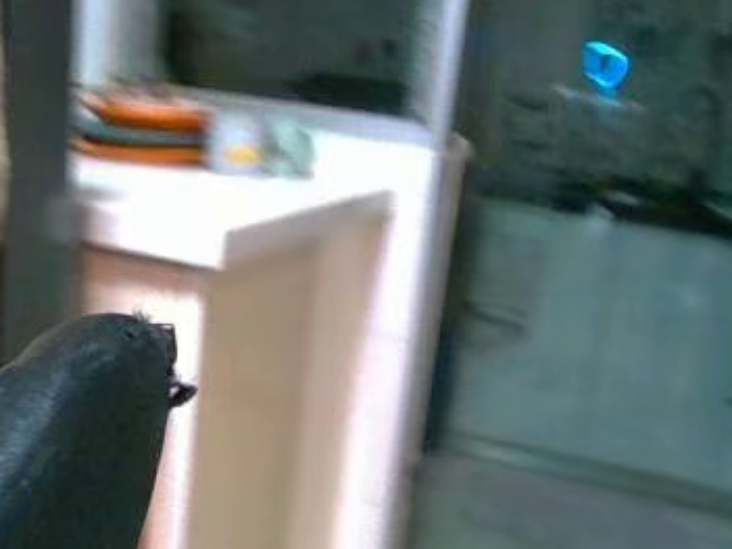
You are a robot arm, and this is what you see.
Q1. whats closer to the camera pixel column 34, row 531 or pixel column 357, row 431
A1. pixel column 34, row 531

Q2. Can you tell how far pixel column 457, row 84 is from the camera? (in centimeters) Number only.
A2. 114.6

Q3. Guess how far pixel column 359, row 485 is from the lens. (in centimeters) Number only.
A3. 120.4

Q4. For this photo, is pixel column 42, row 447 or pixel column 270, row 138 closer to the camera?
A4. pixel column 42, row 447

